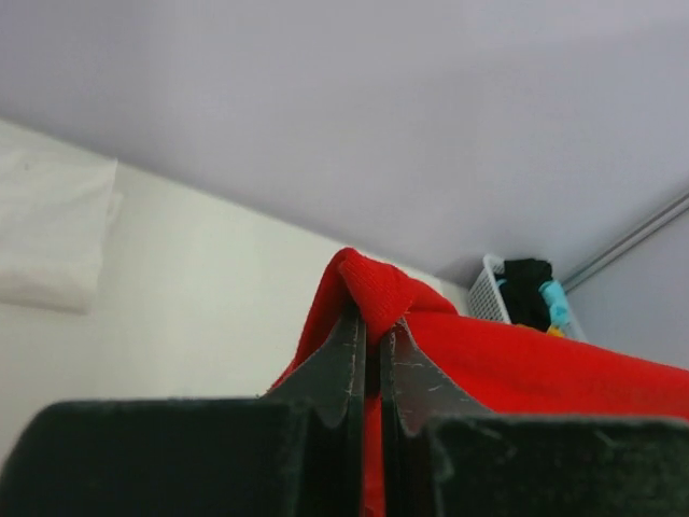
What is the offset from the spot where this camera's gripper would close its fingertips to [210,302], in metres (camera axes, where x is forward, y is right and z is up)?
(0.492, -0.190, -0.040)

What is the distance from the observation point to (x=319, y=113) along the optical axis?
0.688 meters

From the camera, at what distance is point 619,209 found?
35.42 inches

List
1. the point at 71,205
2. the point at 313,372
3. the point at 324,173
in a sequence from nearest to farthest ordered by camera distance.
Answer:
the point at 313,372 < the point at 71,205 < the point at 324,173

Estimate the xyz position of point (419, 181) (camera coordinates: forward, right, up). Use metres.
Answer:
(0.802, 0.130, 0.134)

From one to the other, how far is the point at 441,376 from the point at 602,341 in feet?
3.362

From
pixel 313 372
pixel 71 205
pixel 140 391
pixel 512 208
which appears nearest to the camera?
pixel 313 372

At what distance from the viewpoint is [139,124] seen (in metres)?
0.678

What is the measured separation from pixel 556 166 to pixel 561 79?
0.170m

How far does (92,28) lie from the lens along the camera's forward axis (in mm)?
579

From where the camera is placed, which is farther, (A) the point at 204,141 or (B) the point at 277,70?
(A) the point at 204,141

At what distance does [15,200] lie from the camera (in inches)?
21.78

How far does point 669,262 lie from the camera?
882 millimetres

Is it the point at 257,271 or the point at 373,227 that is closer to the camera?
the point at 257,271

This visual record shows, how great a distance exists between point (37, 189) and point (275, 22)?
354mm

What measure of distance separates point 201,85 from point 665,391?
2.062ft

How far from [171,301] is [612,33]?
70.8 cm

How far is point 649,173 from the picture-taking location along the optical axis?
836 millimetres

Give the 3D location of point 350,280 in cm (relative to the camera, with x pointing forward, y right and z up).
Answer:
(12.3, 0.2, -0.6)

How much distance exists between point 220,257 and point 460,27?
46.6 centimetres

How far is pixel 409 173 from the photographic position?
78.6cm

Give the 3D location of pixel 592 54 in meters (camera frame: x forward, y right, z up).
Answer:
(0.653, 0.362, 0.298)

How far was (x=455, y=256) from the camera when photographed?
0.962 metres

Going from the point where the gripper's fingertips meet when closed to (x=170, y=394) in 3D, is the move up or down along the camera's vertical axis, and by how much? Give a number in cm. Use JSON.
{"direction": "down", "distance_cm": 13.5}

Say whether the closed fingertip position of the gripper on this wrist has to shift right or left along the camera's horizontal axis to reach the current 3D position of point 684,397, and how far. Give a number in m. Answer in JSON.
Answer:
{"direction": "right", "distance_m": 0.245}

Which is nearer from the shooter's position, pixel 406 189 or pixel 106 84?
pixel 106 84

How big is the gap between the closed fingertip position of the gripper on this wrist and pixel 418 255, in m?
0.811
